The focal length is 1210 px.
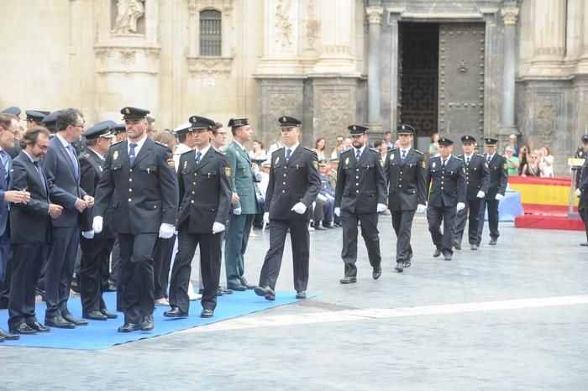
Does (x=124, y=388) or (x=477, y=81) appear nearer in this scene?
(x=124, y=388)

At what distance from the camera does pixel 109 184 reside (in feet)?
37.7

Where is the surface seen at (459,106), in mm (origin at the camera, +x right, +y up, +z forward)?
(4085, 2182, 29719)

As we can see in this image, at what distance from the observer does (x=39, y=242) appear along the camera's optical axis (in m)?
11.1

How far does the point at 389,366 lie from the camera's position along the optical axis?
9.71 m

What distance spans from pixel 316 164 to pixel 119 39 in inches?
621

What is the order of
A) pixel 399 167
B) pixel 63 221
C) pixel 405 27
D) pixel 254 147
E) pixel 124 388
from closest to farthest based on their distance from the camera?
pixel 124 388 → pixel 63 221 → pixel 399 167 → pixel 254 147 → pixel 405 27

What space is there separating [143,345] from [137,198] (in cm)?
144

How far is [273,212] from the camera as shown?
542 inches

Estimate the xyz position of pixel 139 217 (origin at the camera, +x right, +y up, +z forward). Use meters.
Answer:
(-1.43, -0.21, 11.13)

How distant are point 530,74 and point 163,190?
61.1 ft

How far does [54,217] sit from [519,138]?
1948cm

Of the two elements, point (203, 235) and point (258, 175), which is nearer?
point (203, 235)

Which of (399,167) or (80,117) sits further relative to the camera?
(399,167)

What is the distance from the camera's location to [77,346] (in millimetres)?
10398

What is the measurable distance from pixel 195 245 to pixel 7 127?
2.33 m

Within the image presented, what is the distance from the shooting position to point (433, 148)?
2789 centimetres

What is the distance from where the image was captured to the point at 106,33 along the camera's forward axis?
29031mm

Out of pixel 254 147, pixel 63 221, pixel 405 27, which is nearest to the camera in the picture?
pixel 63 221

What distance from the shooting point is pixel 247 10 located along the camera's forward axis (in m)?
29.3

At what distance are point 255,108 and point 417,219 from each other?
5.62 meters

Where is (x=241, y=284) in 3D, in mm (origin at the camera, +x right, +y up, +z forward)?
(-629, -1072, 14469)

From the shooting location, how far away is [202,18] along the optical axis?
29531mm
